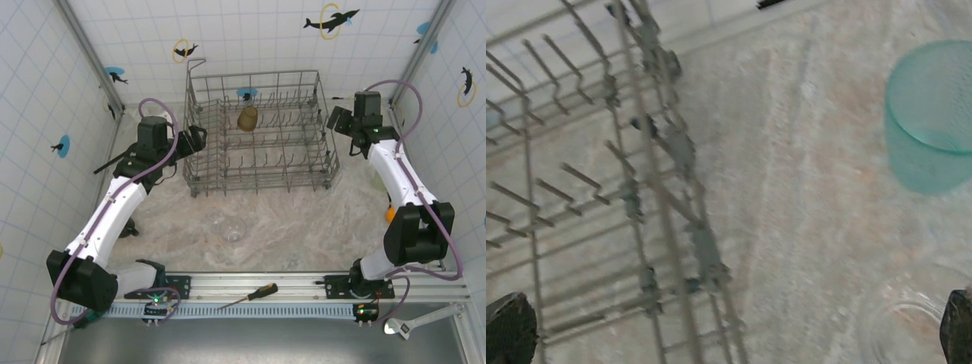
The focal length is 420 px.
Operator: Which of the surface at <883, 18> and the pale green tumbler at <956, 112> is at the greater distance from the camera?
Robot: surface at <883, 18>
Operator: Camera distance of the surface at <542, 214>, in cm? Just the number.
Robot: 39.4
Operator: Find the depth of the surface at <665, 336>. (Unit: cm) Just the number.
Robot: 32.5
Operator: What's the distance from my viewpoint to the surface at <533, 167>, in cm? Just the number.
Robot: 41.8
